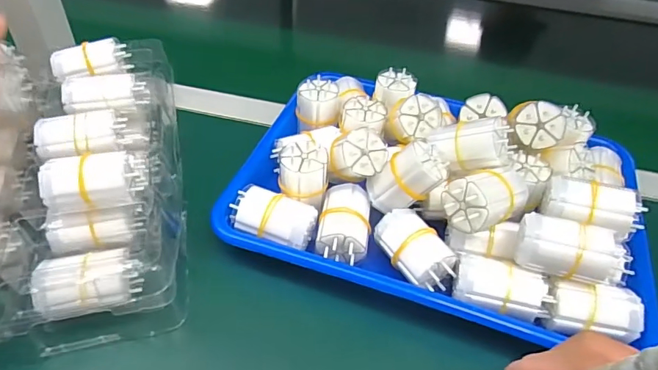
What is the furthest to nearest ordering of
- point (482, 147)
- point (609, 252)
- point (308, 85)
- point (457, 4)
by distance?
point (457, 4) → point (308, 85) → point (482, 147) → point (609, 252)

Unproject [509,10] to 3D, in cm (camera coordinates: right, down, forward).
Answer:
(65.1, -63.0, 170.7)

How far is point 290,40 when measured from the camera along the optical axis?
5.044 feet

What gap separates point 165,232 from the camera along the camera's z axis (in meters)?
0.374

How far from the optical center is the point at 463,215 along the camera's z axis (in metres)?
0.336

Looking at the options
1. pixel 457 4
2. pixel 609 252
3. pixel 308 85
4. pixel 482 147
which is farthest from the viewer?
pixel 457 4

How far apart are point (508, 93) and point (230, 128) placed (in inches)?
64.26

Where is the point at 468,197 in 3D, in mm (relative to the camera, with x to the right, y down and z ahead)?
(98, 9, 332)

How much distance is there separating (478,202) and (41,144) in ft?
1.057

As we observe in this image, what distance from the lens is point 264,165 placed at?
0.416m

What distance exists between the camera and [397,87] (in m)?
0.453

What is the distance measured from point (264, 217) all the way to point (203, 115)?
0.198m

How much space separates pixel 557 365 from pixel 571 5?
1.307 m

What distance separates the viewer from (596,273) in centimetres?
31.7

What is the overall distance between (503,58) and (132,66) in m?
1.628

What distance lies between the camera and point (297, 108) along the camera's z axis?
45.5cm

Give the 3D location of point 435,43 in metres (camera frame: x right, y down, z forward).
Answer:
(0.431, -0.570, 1.909)

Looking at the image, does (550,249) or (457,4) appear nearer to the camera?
(550,249)

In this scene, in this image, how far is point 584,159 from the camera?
1.301 feet

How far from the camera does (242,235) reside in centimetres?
36.3

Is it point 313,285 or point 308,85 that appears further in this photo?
point 308,85

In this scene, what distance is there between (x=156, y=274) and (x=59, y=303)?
6.4cm

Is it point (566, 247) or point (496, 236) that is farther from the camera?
point (496, 236)
